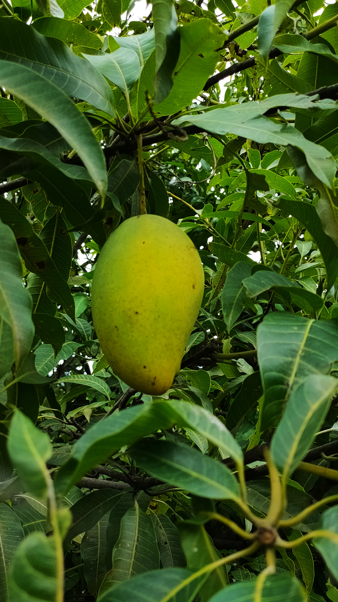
<question>Check whether the distance from the camera to the mango at pixel <147, 301> exceeds 30 centimeters. Write 1 for yes and 0 for no.</question>
<answer>1</answer>
<question>I'd like to know how much farther the fruit stalk at pixel <141, 175> is than the green leaf at pixel <185, 469> from where the camera is. [cm] Tell me briefly.</question>
<answer>12.2 centimeters farther.</answer>
<question>Along the viewing direction, how far away is the spot at pixel <283, 349>, in cm? Tell me briefly.</question>
<answer>About 38.3 centimeters.</answer>
